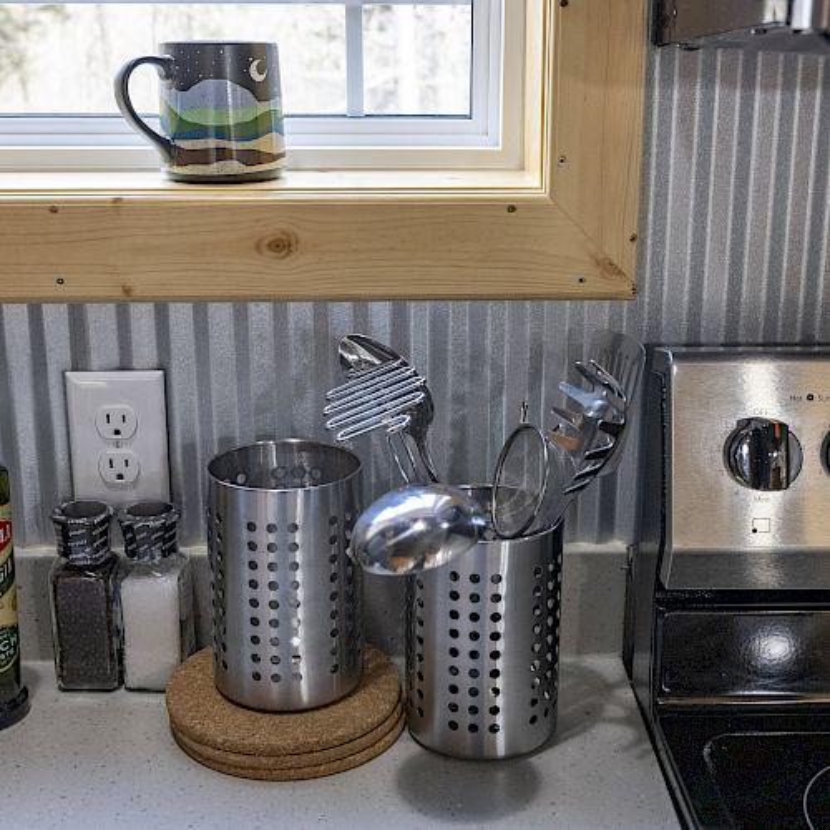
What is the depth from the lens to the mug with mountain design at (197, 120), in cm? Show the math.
Opposite edges: (117, 107), (283, 107)
Physical size across the view: about 14.4 cm
Size in pixels = 283 - 117 = 166 px
Focal length: about 1240 px
Depth = focal length * physical size / size in pixels = 1240 * 14.4 / 166 = 107.6 cm
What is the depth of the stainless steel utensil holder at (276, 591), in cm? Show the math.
Opposite edges: (284, 439), (286, 711)
Physical size across the view: about 22.6 cm
Size in pixels = sqrt((286 - 284)^2 + (711 - 439)^2) = 272 px
Depth = focal length * physical size / size in pixels = 1240 * 22.6 / 272 = 103.0 cm
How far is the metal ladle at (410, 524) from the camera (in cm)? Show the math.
Opposite edges: (350, 549), (487, 517)
Physical size across the view: about 9.9 cm
Size in pixels = sqrt((487 - 350)^2 + (549 - 517)^2) = 141 px
Depth = focal length * physical size / size in pixels = 1240 * 9.9 / 141 = 87.1 cm
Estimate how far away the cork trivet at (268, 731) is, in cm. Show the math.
Opposite edges: (165, 701), (399, 701)
Physical size across the view: about 19.5 cm
Size in pixels = 399 - 165 = 234 px
Depth = focal length * physical size / size in pixels = 1240 * 19.5 / 234 = 103.3 cm
